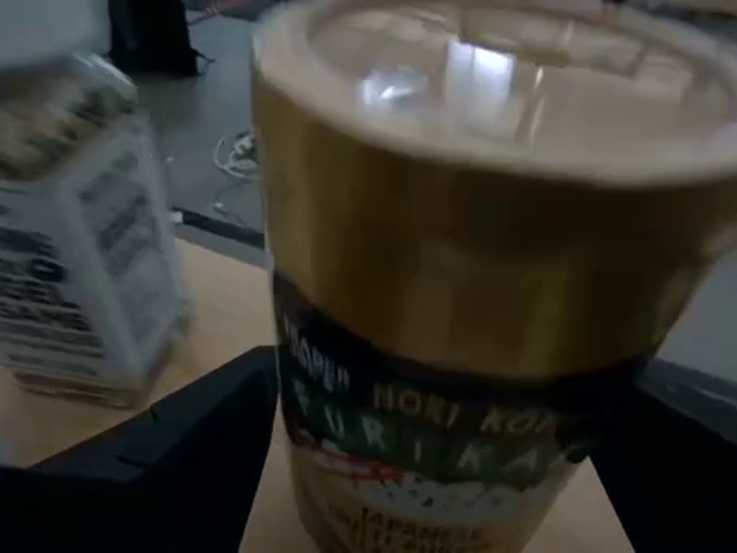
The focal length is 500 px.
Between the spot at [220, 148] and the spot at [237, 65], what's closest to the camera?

the spot at [220, 148]

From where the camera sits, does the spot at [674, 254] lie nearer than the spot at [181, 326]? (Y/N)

Y

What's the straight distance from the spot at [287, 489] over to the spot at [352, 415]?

7.6 centimeters

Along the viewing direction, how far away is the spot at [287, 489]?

13.2 centimeters

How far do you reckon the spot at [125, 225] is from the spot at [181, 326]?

4.6 centimeters

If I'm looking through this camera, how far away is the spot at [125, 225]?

11.8 centimeters

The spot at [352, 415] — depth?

6.9 centimeters

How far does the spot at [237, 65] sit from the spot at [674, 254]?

299.3 centimeters

